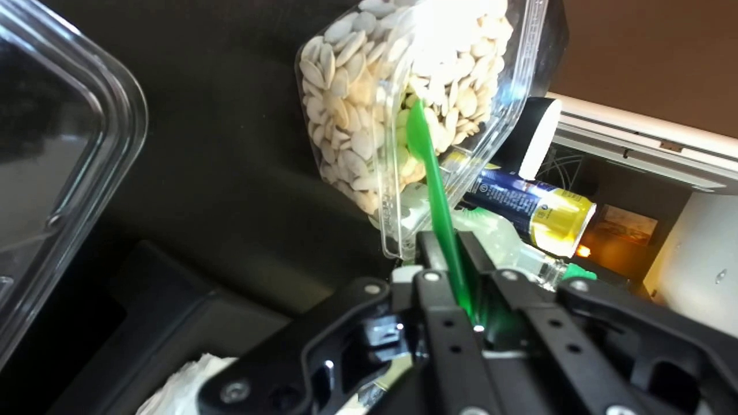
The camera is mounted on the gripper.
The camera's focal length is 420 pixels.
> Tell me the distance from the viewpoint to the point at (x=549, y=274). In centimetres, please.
28.3
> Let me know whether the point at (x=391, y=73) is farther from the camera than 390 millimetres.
No.
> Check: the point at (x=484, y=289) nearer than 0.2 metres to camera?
Yes.
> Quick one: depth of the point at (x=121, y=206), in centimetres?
16.3
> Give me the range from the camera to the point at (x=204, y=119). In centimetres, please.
17.9
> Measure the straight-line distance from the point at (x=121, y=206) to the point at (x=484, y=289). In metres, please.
0.137
